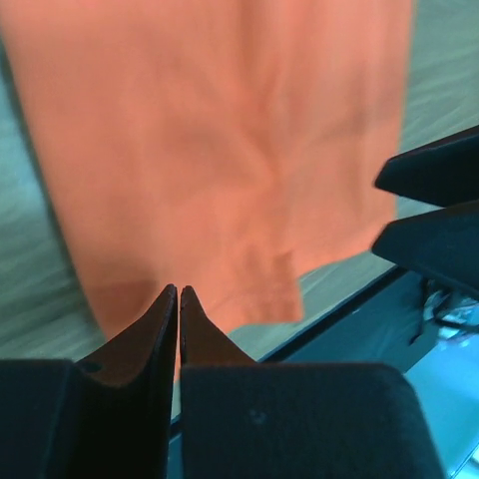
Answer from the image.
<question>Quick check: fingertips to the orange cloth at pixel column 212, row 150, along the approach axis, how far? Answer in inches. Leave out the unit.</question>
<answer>2.3</answer>
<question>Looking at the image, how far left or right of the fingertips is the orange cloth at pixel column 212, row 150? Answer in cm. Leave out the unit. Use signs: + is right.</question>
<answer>1.4</answer>
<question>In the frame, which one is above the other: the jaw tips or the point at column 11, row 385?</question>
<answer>the jaw tips</answer>
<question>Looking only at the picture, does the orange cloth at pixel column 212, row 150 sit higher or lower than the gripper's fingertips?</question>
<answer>higher</answer>
